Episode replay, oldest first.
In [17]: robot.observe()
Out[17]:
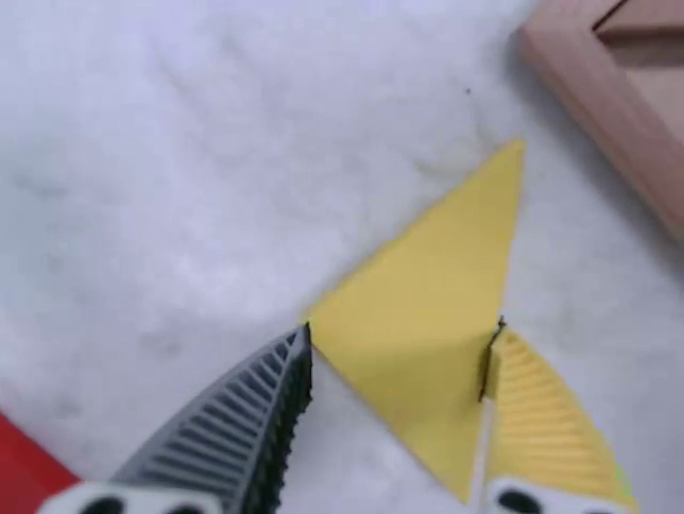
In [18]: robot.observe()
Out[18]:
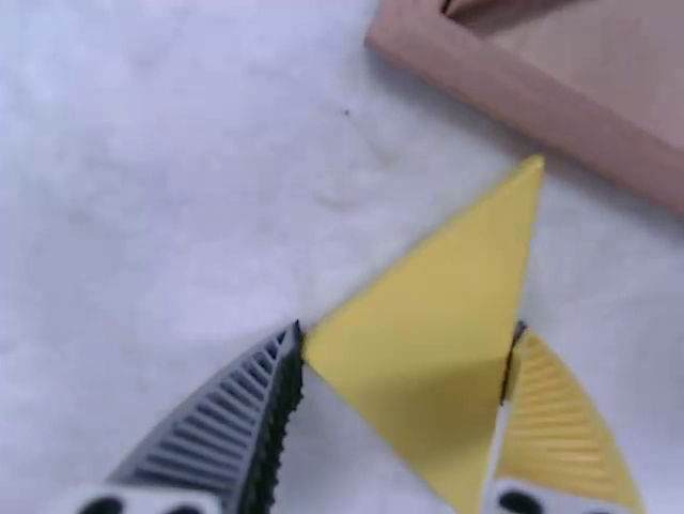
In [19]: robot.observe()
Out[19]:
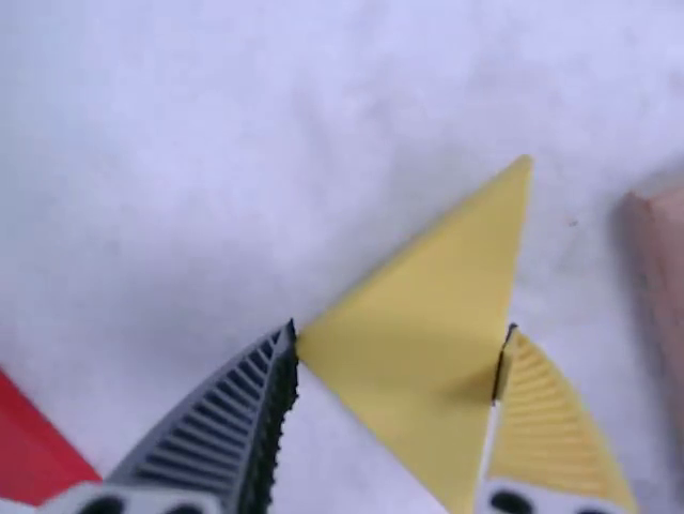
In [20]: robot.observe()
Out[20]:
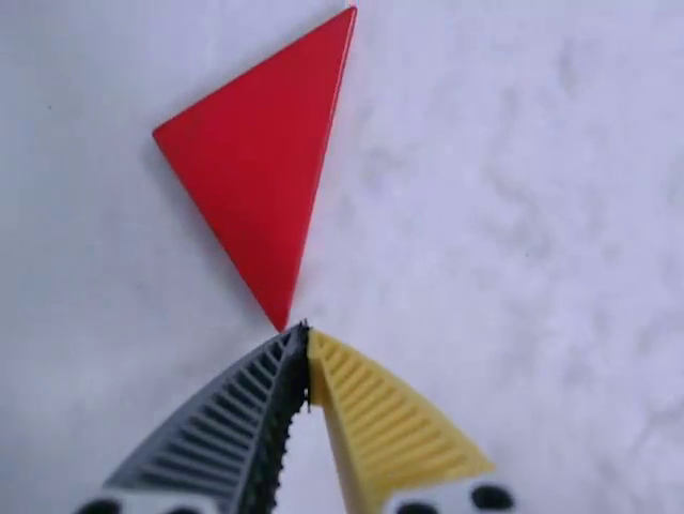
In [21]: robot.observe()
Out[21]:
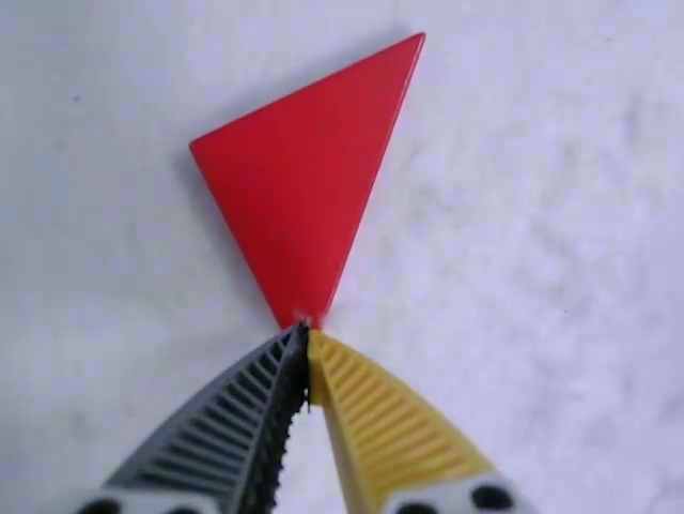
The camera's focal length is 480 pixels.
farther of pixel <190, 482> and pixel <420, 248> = pixel <420, 248>
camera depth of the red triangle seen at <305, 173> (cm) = 12.5
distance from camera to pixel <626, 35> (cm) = 13.1
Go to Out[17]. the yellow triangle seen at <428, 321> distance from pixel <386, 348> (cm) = 1.3
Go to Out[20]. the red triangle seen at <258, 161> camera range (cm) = 13.8
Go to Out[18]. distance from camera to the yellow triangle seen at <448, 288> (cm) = 10.4
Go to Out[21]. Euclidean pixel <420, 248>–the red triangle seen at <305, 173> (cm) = 3.9
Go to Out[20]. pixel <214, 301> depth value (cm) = 14.5
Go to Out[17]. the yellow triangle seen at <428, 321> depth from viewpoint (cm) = 11.5
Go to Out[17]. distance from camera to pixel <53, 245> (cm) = 12.7
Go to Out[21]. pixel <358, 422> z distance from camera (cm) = 9.4
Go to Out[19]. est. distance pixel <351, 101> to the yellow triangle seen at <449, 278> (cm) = 4.5
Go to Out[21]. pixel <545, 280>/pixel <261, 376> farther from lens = pixel <545, 280>
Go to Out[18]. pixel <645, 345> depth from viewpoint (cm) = 11.4
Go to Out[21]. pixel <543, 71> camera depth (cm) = 13.2
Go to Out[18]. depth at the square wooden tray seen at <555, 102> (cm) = 9.1
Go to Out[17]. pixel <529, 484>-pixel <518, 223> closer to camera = pixel <529, 484>
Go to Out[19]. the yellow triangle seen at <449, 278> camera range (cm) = 11.0
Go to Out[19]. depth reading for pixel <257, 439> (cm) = 8.8
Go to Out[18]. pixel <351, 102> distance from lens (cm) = 9.5
